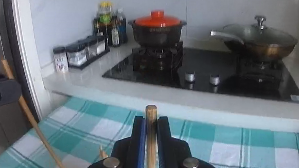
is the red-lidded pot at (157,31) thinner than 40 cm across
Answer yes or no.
Yes.
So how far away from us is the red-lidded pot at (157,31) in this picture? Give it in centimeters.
80.2 cm.
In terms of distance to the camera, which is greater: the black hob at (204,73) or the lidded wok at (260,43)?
The black hob.
